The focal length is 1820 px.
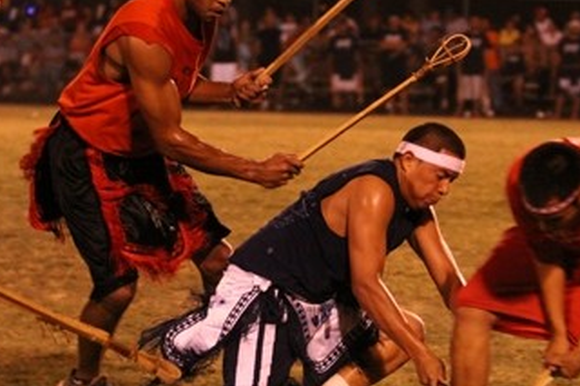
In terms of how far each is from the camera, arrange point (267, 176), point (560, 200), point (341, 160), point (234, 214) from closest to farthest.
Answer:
point (560, 200)
point (267, 176)
point (234, 214)
point (341, 160)

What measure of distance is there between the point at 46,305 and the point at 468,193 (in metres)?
6.22

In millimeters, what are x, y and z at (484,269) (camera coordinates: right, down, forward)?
(740, 289, 6900)

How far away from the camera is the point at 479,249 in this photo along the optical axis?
12.5 meters

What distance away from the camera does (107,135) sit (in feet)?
25.5

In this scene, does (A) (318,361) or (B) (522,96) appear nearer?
(A) (318,361)

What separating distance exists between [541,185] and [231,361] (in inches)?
58.0

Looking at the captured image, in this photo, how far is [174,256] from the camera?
791 cm

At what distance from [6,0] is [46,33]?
2120 mm

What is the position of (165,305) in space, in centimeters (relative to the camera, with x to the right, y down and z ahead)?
(-72, 65, 1054)

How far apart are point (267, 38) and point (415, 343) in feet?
82.3

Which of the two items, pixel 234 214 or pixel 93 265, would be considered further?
pixel 234 214

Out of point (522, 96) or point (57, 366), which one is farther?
point (522, 96)

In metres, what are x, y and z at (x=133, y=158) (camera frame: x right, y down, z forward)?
(-0.67, -0.15, 7.86)

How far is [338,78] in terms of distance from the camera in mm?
30494

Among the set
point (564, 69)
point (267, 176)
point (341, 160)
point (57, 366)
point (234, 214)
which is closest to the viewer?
point (267, 176)

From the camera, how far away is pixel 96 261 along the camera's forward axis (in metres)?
7.82

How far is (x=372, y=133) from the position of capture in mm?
23735

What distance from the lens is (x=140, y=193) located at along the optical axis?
790 centimetres

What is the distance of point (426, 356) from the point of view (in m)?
6.46

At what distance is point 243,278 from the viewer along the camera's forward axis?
7.03 m

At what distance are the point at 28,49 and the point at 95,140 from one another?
80.9ft

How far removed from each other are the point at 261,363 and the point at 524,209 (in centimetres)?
121
